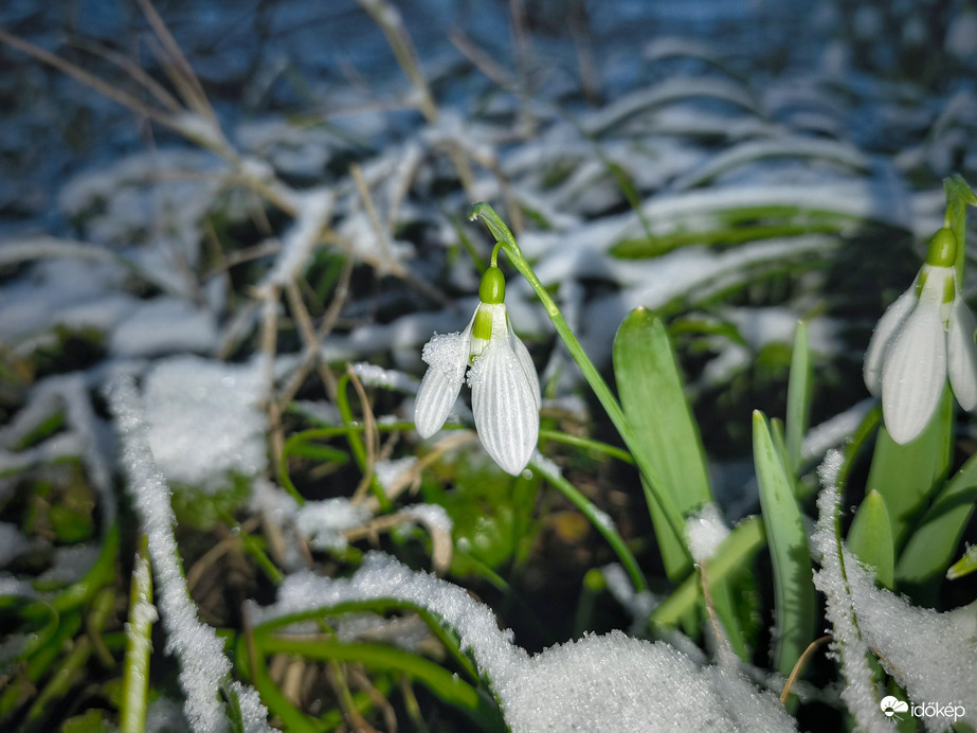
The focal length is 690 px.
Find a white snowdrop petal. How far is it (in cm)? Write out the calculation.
Position in the image: (916, 367)
Opposite edges: (899, 441), (935, 278)
Size in the image = sqrt((935 - 899)**2 + (441 - 278)**2) = 167 px
True size ~ 2.4 cm
Distance = focal length * true size / size in the image = 690 * 2.4 / 167 = 9.9 cm
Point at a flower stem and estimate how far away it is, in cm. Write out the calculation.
Position in the image: (579, 358)
Opposite edges: (481, 202), (687, 549)
Size in the image = sqrt((687 - 481)**2 + (549 - 202)**2) = 404 px
True size ~ 6.1 cm
Distance = focal length * true size / size in the image = 690 * 6.1 / 404 = 10.4 cm
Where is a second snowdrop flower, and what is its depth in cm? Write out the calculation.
Position in the image: (486, 379)
Opposite edges: (486, 271), (505, 470)
Size in the image = sqrt((505 - 486)**2 + (470 - 271)**2) = 200 px
True size ~ 2.9 cm
Distance = focal length * true size / size in the image = 690 * 2.9 / 200 = 10.0 cm
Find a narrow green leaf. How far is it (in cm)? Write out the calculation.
Position in the image: (661, 427)
Opposite edges: (637, 308), (688, 571)
Size in the image = sqrt((688 - 637)**2 + (571 - 308)**2) = 268 px
True size ~ 4.6 cm
Distance = focal length * true size / size in the image = 690 * 4.6 / 268 = 11.8 cm
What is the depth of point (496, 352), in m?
0.100
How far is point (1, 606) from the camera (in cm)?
14.8
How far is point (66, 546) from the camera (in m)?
0.176
